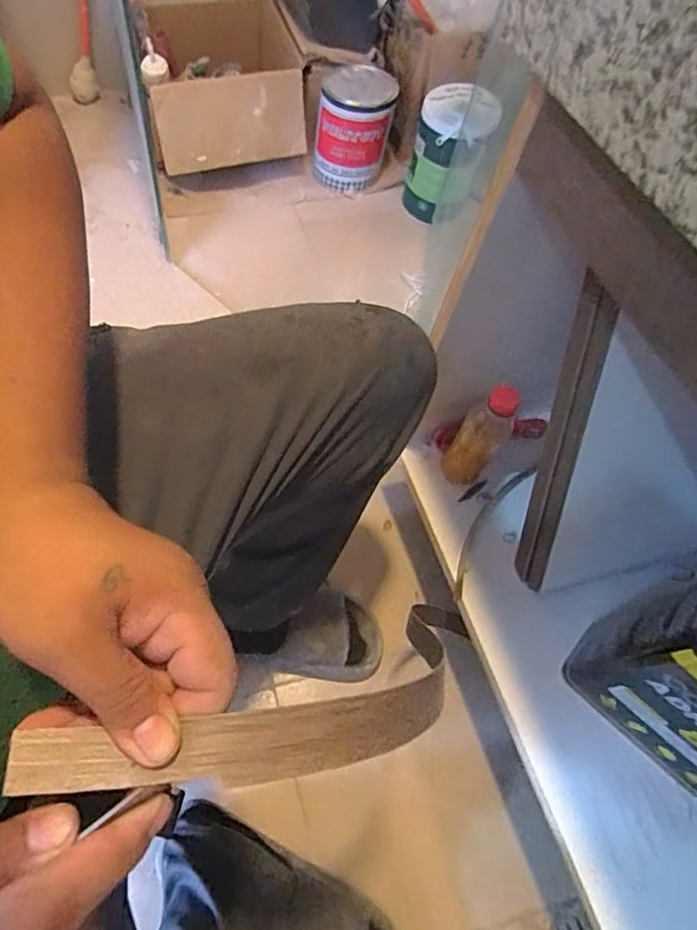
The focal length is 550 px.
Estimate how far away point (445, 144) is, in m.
1.113
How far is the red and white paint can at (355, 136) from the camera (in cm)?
125.6
